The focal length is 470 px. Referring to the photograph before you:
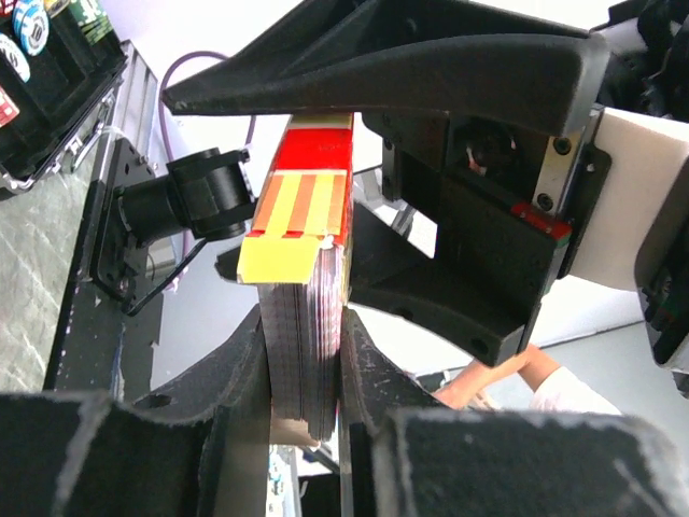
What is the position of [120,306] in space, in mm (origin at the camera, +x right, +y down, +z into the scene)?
(-215, 46, 436)

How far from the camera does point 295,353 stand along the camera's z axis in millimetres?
99

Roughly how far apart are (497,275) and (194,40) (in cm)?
62.6

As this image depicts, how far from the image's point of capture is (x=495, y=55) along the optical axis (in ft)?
0.363

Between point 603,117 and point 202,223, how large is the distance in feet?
1.252

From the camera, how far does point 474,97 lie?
117 millimetres

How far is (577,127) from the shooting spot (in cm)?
11.2

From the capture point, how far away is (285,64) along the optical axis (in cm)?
14.3

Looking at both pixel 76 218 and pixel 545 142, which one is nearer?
pixel 545 142

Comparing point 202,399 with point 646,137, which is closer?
point 202,399

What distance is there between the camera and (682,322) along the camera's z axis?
4.45 inches

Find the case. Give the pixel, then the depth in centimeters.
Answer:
[36, 129], 36.2 centimeters

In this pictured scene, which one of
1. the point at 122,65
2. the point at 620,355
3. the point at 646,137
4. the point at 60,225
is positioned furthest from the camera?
the point at 620,355

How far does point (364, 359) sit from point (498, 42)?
0.079 metres

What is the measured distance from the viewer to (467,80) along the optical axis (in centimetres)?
11.6

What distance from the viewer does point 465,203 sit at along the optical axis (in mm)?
167

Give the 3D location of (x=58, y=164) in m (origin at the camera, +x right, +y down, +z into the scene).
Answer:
(-0.224, -0.074, 0.354)

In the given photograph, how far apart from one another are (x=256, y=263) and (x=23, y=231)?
0.338 meters
